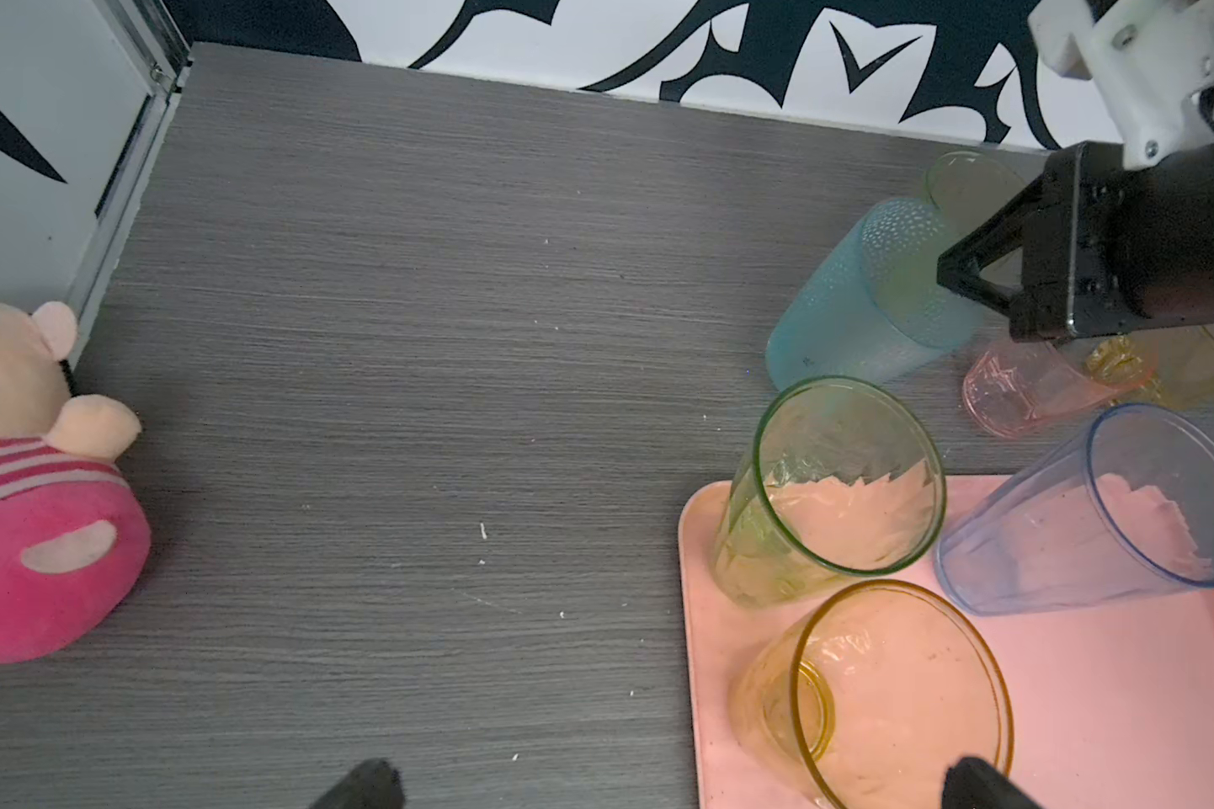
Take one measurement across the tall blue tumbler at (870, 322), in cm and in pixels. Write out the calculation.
Real span: about 8.0 cm
Edges: (834, 247), (897, 377)
Span in pixels = sqrt((897 - 834)^2 + (377 - 247)^2) = 144 px
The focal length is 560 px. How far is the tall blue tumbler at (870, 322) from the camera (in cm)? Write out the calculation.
Depth = focal length * real span / span in pixels = 560 * 8.0 / 144 = 31.1 cm
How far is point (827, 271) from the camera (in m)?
0.335
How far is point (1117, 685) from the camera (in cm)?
36.6
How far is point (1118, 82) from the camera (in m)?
0.224
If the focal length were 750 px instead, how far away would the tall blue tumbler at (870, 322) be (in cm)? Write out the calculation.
Depth = focal length * real span / span in pixels = 750 * 8.0 / 144 = 41.7 cm
